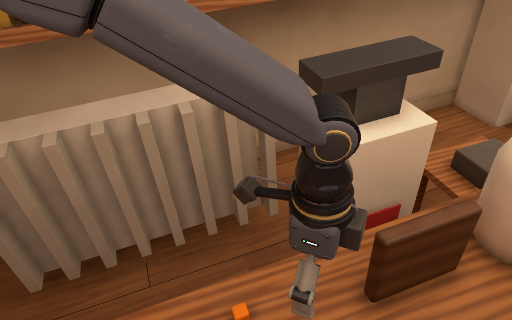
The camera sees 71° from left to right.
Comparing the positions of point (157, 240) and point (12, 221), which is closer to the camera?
point (12, 221)

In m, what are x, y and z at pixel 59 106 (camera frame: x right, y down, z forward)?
(-0.879, -0.239, 1.611)

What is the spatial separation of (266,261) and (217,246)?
239mm

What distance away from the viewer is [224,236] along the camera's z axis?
5.499 ft

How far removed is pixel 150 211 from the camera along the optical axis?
1.447m

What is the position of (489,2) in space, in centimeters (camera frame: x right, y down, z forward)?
(130.7, -88.1, 201.5)

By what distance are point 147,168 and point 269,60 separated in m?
1.116

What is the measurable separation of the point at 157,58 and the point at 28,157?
1.119m

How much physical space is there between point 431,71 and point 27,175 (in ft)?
7.350

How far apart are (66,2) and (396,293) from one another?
24.56 inches

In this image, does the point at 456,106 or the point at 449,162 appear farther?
the point at 456,106

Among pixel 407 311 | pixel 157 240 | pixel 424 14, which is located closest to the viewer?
pixel 407 311

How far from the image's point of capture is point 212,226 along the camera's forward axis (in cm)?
150.3

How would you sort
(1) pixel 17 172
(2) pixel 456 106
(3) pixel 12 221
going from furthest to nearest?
(2) pixel 456 106 → (3) pixel 12 221 → (1) pixel 17 172

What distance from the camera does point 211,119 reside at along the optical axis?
130.2 cm

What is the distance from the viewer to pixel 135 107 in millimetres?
1216

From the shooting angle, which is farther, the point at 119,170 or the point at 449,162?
the point at 449,162

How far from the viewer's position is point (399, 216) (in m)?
0.924

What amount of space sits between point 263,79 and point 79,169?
115.1 cm

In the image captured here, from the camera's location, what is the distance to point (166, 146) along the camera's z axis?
4.270ft

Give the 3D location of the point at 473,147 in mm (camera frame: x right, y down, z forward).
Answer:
(769, -44, 1272)

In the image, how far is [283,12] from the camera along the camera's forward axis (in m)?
1.722

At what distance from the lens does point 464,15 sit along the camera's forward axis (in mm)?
2111
